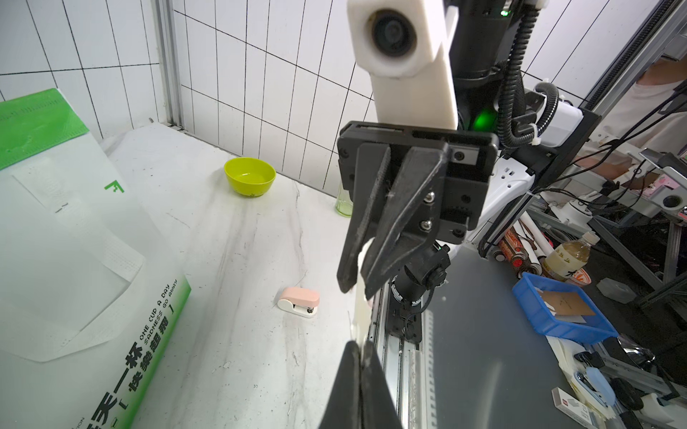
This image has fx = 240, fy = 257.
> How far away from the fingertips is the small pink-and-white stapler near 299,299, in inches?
12.7 inches.
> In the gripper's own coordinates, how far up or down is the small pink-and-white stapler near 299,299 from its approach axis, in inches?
Down by 8.0 inches.
